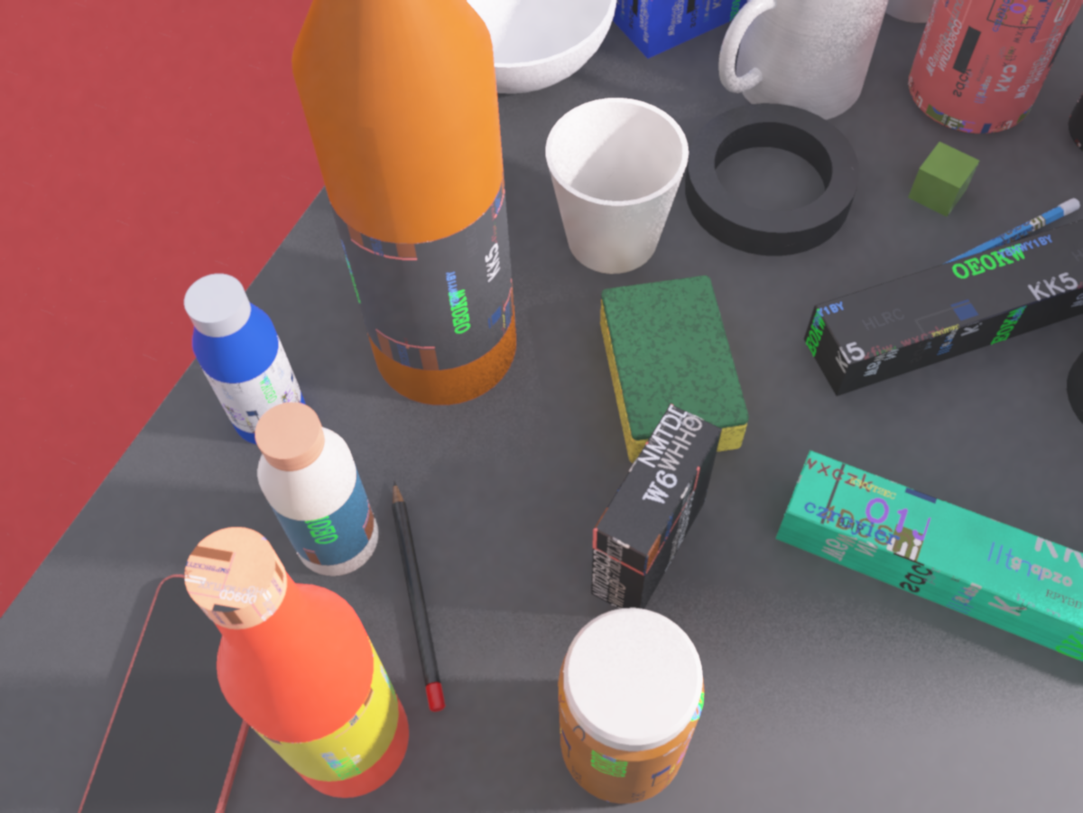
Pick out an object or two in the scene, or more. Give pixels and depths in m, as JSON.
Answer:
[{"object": "jar", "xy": [628, 704], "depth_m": 0.457}, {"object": "mug", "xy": [801, 52], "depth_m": 0.722}]

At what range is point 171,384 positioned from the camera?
144.3 centimetres

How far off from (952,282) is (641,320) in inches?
7.28

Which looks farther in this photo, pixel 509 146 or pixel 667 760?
pixel 509 146

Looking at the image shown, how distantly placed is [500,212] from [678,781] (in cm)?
29.8

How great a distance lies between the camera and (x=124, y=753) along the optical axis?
1.845 ft

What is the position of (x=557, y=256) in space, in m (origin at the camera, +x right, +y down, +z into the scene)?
(0.010, -0.096, 0.721)

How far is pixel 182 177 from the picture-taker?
161.8 cm

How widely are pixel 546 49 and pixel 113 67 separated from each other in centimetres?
117.0

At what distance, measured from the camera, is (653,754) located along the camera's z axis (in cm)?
46.5

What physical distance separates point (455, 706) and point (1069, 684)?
317 millimetres

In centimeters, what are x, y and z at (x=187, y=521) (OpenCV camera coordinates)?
(-20.1, 6.5, 63.4)

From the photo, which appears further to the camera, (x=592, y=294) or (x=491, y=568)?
(x=592, y=294)

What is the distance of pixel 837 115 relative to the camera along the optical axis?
30.51 inches

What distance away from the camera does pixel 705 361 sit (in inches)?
25.12

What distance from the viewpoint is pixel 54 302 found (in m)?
1.513

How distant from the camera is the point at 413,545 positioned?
61.8 centimetres

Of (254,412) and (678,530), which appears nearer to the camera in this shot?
(678,530)
